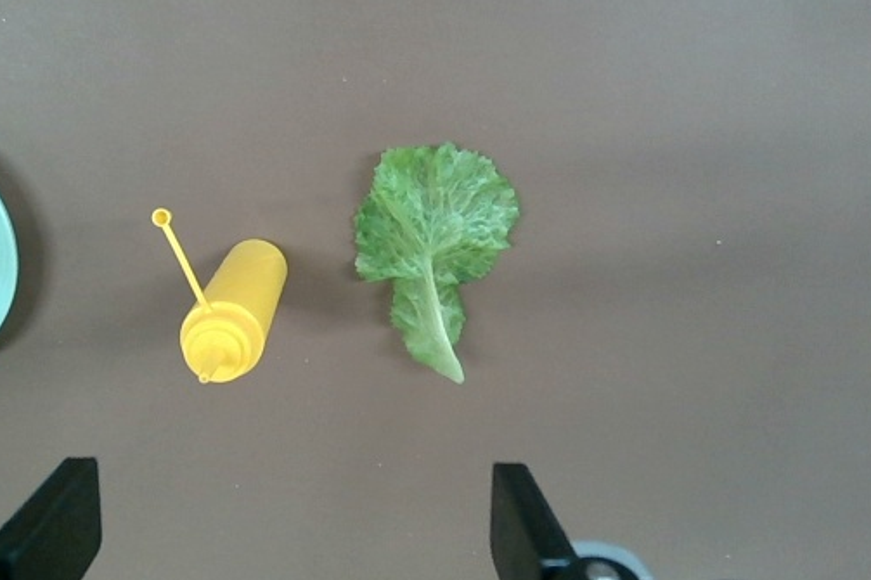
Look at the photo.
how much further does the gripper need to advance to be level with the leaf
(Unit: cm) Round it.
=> 32 cm.
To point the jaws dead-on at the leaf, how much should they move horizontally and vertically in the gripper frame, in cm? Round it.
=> 8 cm right, then 2 cm up.
